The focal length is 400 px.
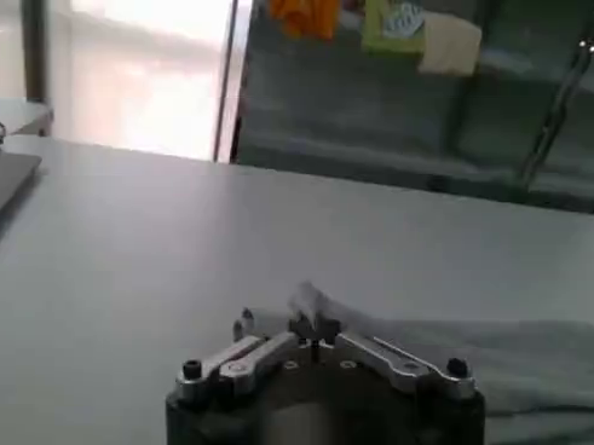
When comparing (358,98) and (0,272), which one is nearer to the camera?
(0,272)

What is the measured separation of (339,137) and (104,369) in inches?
47.08

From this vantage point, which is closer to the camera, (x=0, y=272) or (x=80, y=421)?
(x=80, y=421)

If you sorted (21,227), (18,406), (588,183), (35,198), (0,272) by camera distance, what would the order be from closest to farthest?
1. (18,406)
2. (0,272)
3. (21,227)
4. (35,198)
5. (588,183)

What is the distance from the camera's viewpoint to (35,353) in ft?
0.702

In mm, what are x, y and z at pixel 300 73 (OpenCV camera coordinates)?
(12, -547, 1467)

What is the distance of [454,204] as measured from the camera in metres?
0.682

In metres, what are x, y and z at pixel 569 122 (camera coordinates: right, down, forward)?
(1.233, -0.452, 1.828)

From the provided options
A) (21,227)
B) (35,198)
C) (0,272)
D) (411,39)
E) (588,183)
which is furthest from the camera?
(588,183)

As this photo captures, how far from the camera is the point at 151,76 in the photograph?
156.9 centimetres

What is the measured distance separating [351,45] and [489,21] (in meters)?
0.554

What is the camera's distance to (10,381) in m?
0.195

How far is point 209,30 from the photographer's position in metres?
1.532

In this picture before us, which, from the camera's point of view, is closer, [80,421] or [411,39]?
[80,421]

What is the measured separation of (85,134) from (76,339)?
1628 mm

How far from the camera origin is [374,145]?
1338 millimetres

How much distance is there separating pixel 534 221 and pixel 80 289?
707 millimetres

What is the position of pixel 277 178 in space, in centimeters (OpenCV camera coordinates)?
(-3.0, -6.7, 60.4)

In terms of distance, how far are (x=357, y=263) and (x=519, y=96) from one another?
1.447 meters

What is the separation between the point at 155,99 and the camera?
1.605m

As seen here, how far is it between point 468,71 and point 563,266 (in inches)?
34.66

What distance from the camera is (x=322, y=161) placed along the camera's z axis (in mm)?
1564

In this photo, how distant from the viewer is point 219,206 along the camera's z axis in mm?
459
